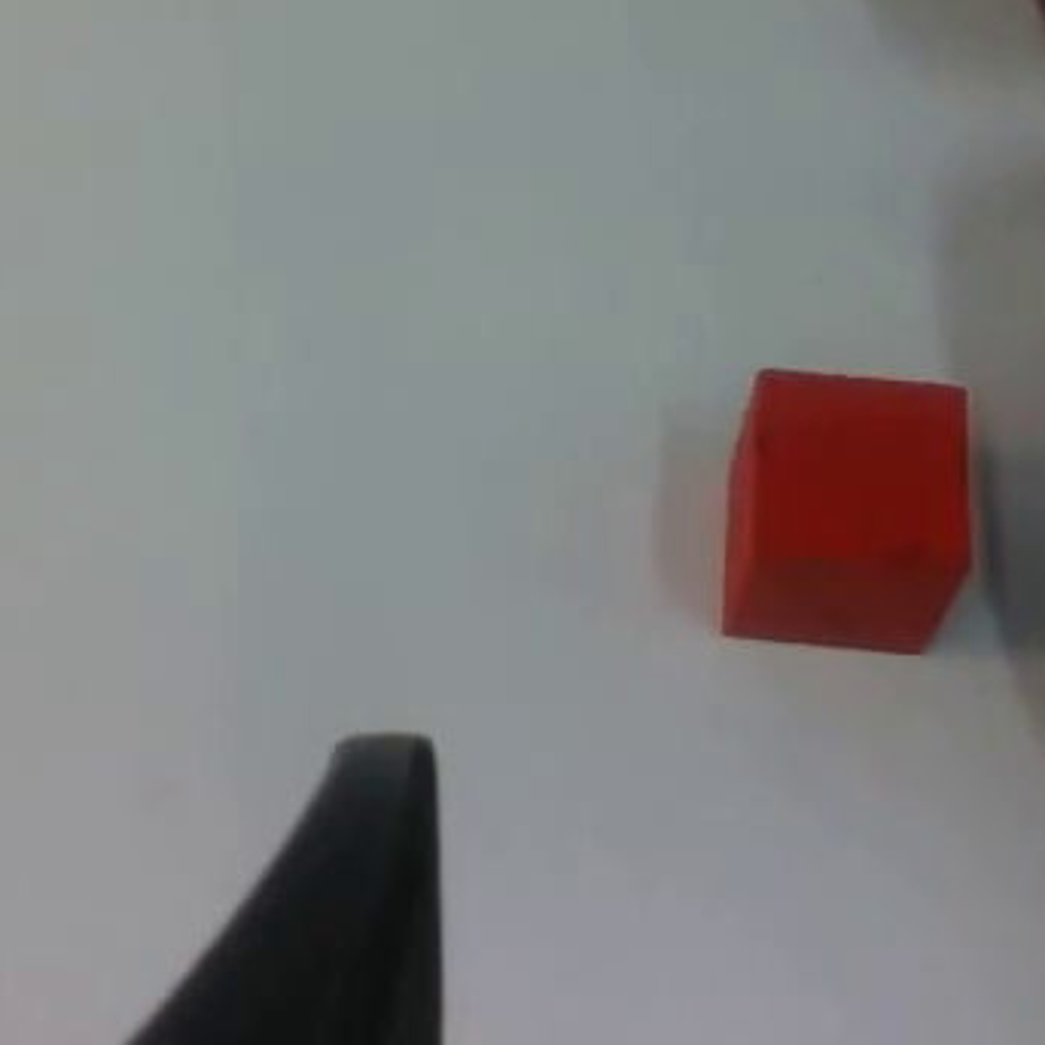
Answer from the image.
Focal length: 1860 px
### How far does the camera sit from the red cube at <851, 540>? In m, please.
0.414 m

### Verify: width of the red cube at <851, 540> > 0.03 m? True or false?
true

